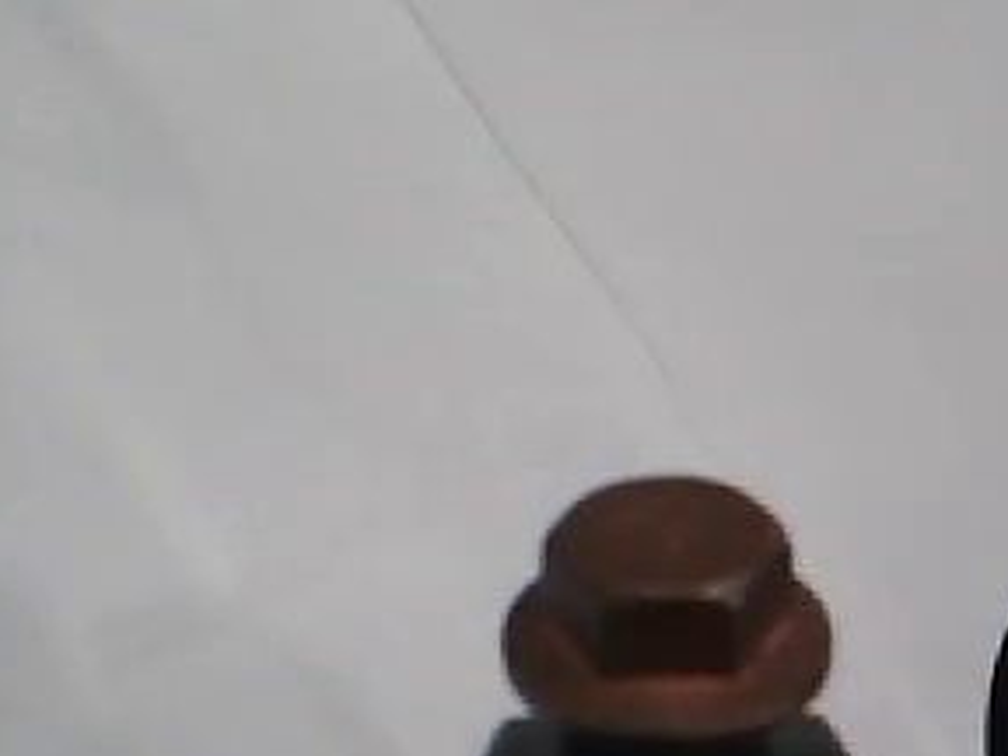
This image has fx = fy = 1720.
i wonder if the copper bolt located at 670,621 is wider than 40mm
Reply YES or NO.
NO
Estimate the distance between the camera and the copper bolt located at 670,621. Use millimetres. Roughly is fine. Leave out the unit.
100
